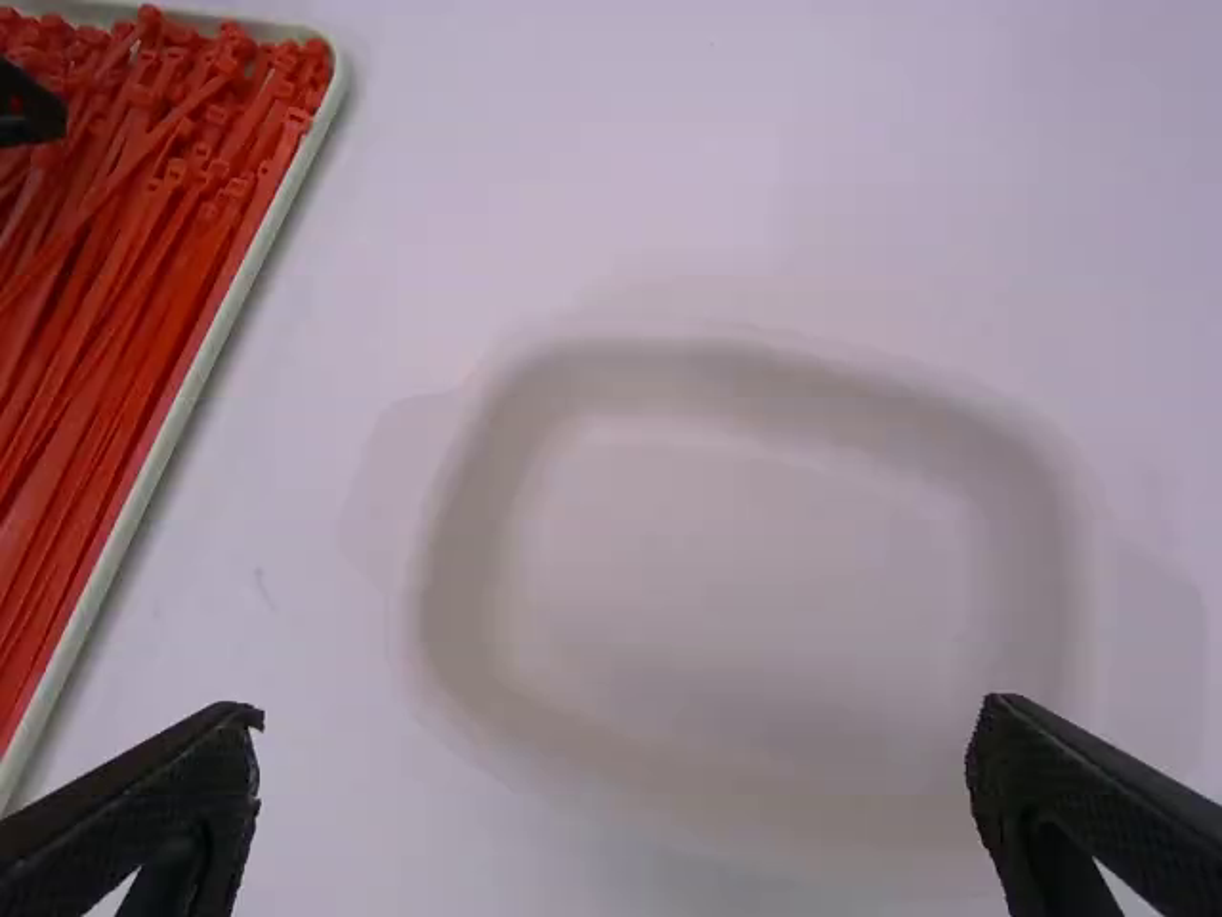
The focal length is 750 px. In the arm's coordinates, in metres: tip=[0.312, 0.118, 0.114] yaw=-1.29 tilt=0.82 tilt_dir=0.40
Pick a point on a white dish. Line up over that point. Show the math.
White dish: pixel (739, 564)
Where the gripper would land: (679, 744)
Error right in the picture ≈ 0.022 m
Error up in the picture ≈ 0.056 m
Picture right, in the arm's axes = (cos(yaw), sin(yaw)) = (cos(-1.29), sin(-1.29)) = (0.277, -0.961)
Picture up, in the arm's axes = (-sin(yaw), cos(yaw)) = (0.961, 0.277)
Move = error right × picture right + error up × picture up = 0.022 × (0.277, -0.961) + 0.056 × (0.961, 0.277) = (0.060, -0.006) m
Target = tip + move = (0.312, 0.118) + (0.060, -0.006) = (0.372, 0.112) m
Distance to move = √(0.060² + (-0.006)²) = 0.060 m
Lined up before the move (within 0.02 m)? 0.060 ≥ 0.02, so no
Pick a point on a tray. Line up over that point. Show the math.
Tray: pixel (188, 396)
Where the gripper would land: (679, 744)
Error right in the picture ≈ -0.185 m
Error up in the picture ≈ 0.127 m
Picture right, in the arm's axes = (cos(yaw), sin(yaw)) = (cos(-1.29), sin(-1.29)) = (0.277, -0.961)
Picture up, in the arm's axes = (-sin(yaw), cos(yaw)) = (0.961, 0.277)
Move = error right × picture right + error up × picture up = -0.185 × (0.277, -0.961) + 0.127 × (0.961, 0.277) = (0.071, 0.213) m
Target = tip + move = (0.312, 0.118) + (0.071, 0.213) = (0.383, 0.331) m
Distance to move = √(0.071² + 0.213²) = 0.225 m
Lined up before the move (within 0.02 m)? 0.225 ≥ 0.02, so no
